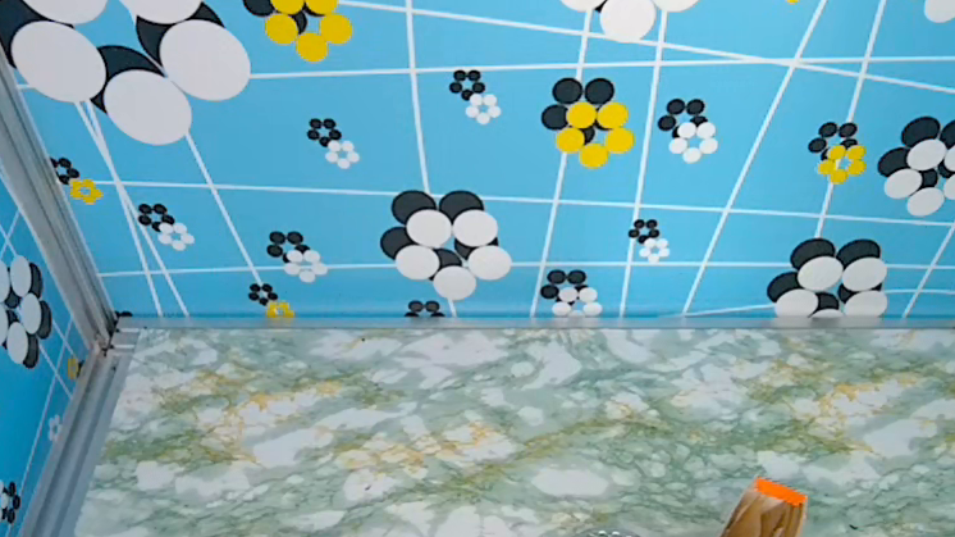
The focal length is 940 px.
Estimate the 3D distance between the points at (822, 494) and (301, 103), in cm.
72.2
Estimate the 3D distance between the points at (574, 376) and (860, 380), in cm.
35.5
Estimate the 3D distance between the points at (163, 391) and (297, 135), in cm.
35.8
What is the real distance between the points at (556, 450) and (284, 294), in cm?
42.7
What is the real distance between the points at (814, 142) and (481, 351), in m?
0.465
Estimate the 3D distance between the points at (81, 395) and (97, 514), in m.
0.234
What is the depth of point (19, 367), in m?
1.095
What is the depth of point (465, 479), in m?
1.077
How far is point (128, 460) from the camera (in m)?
1.097
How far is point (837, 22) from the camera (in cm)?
95.8
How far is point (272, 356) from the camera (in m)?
1.204
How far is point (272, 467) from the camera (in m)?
1.095
